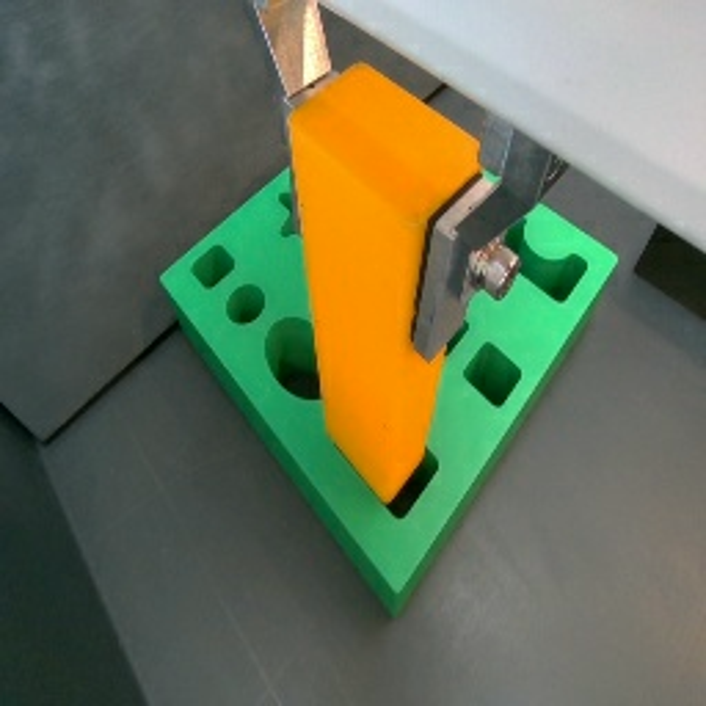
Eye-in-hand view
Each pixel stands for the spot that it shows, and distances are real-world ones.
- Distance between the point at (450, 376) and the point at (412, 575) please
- 92 millimetres
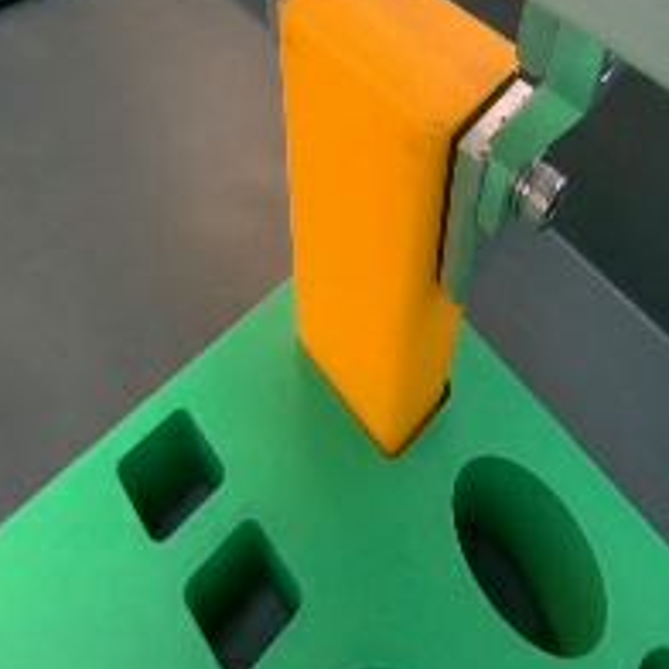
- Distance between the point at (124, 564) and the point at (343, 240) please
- 98 millimetres
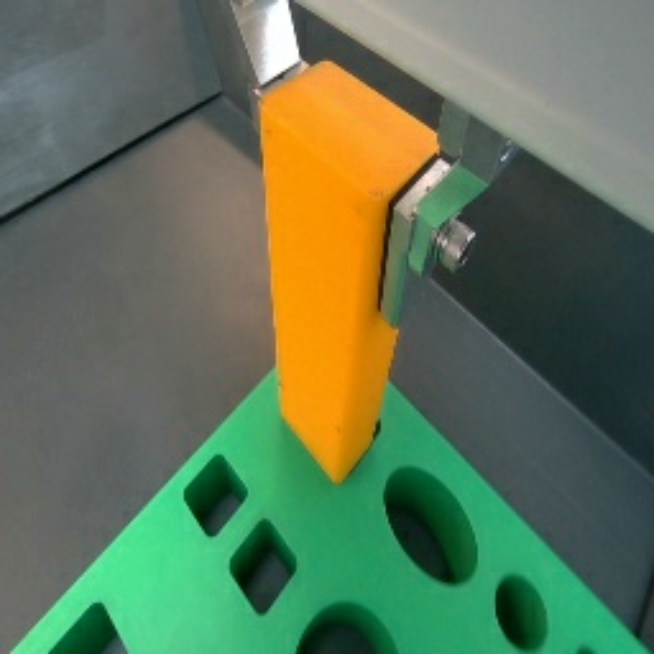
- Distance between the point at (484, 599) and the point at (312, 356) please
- 133 millimetres
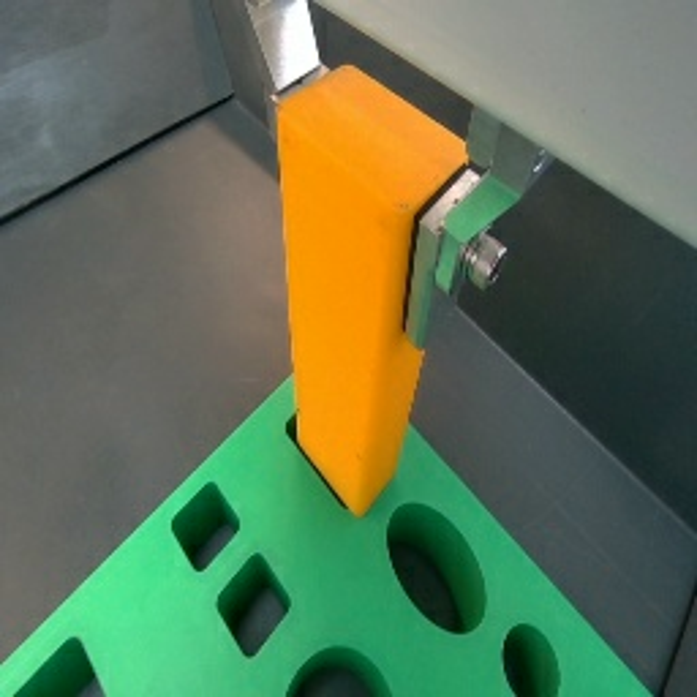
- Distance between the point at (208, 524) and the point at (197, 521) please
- 11 millimetres
